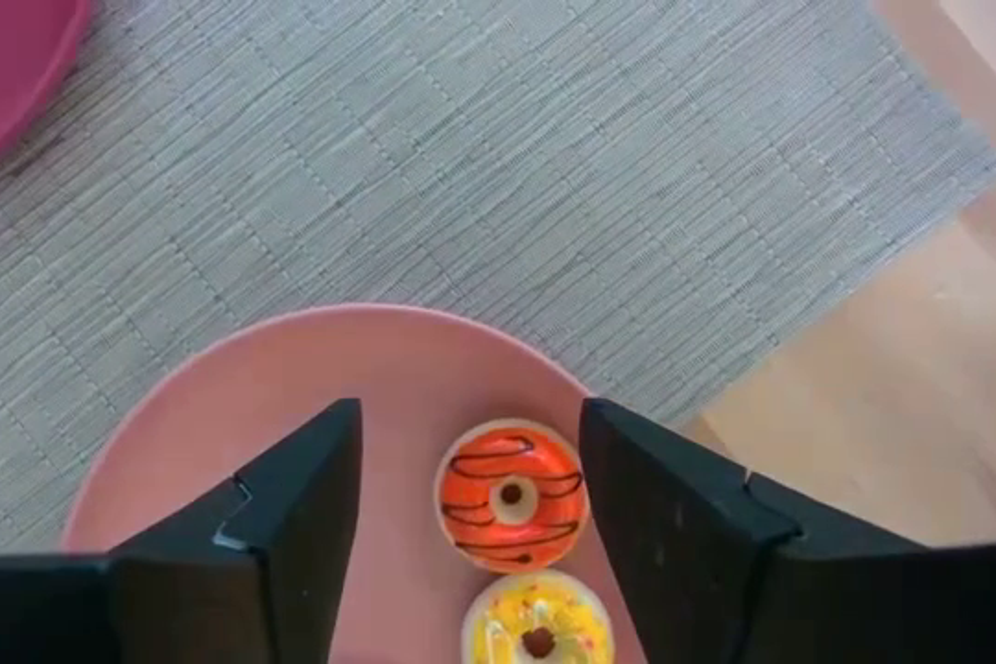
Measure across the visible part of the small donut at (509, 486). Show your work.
Real size ~ 4.8 cm
Opposite edges: (511, 419), (511, 572)
Size in the image = 572 - 419 = 153 px
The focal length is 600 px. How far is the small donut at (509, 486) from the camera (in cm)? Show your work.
Distance from the camera = focal length * real size / size in the image = 600 * 4.8 / 153 = 18.8 cm
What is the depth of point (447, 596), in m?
0.207
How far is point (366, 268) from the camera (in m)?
0.215
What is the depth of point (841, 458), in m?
0.216
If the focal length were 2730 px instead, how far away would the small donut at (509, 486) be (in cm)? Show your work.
Distance from the camera = focal length * real size / size in the image = 2730 * 4.8 / 153 = 85.6 cm
